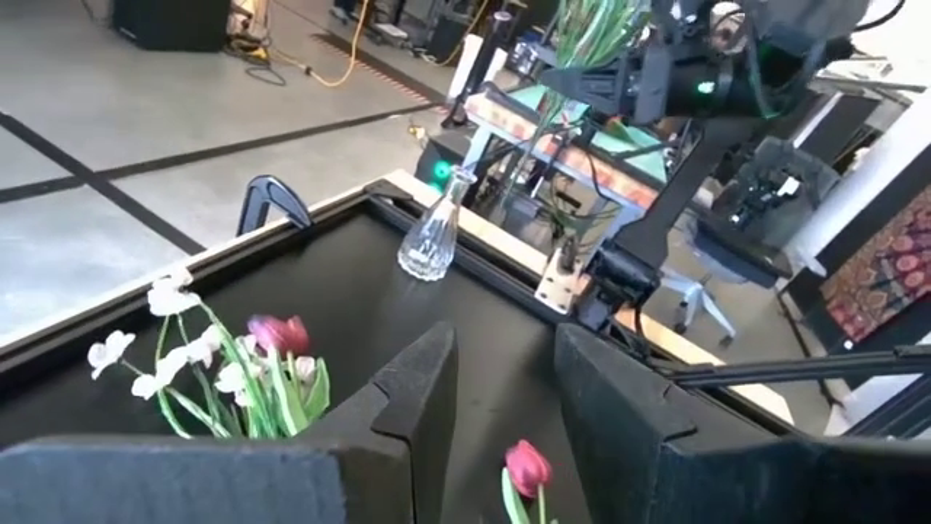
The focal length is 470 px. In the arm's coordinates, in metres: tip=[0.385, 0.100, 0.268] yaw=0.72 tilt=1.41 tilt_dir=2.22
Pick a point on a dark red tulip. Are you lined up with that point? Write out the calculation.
Dark red tulip: at (528, 466)
Spot straight below the gripper: below the image
Gap right in the image ≈ 0.146 m
Gap up in the image ≈ 0.179 m
Image right, in the arm's axes = (cos(yaw), sin(yaw)) = (cos(0.72), sin(0.72)) = (0.752, 0.659)
Image up, in the arm's axes = (-sin(yaw), cos(yaw)) = (-0.659, 0.752)
Move = gap right × image right + gap up × image up = 0.146 × (0.752, 0.659) + 0.179 × (-0.659, 0.752) = (-0.008, 0.231) m
New position = tip + move = (0.385, 0.100) + (-0.008, 0.231) = (0.377, 0.331) m
Length of the move = √((-0.008)² + 0.231²) = 0.231 m
Lined up (within 0.02 m)? 0.231 ≥ 0.02, so no
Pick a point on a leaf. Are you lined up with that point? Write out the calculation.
Leaf: at (509, 494)
Spot straight below the gripper: below the image
Gap right in the image ≈ 0.126 m
Gap up in the image ≈ 0.149 m
Image right, in the arm's axes = (cos(yaw), sin(yaw)) = (cos(0.72), sin(0.72)) = (0.752, 0.659)
Image up, in the arm's axes = (-sin(yaw), cos(yaw)) = (-0.659, 0.752)
Move = gap right × image right + gap up × image up = 0.126 × (0.752, 0.659) + 0.149 × (-0.659, 0.752) = (-0.003, 0.195) m
New position = tip + move = (0.385, 0.100) + (-0.003, 0.195) = (0.382, 0.295) m
Length of the move = √((-0.003)² + 0.195²) = 0.195 m
Lined up (within 0.02 m)? 0.195 ≥ 0.02, so no
